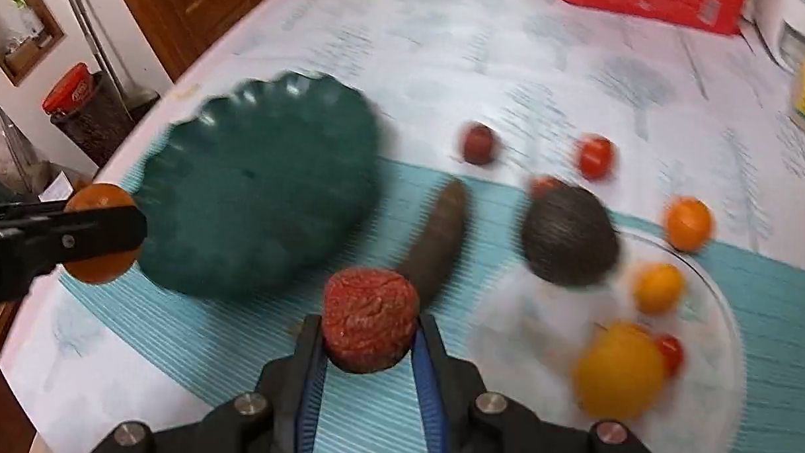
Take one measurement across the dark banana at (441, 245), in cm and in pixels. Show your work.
True size: about 3.1 cm
Edges: (417, 233), (461, 256)
Size in the image = sqrt((461 - 417)^2 + (256 - 233)^2) = 50 px
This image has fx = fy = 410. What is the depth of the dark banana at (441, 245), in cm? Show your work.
Depth = focal length * true size / size in the image = 410 * 3.1 / 50 = 25.4 cm
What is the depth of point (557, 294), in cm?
23.1
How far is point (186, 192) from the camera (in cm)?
34.1
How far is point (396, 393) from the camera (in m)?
0.220
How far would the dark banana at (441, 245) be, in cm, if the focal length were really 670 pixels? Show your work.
Depth = focal length * true size / size in the image = 670 * 3.1 / 50 = 41.5 cm
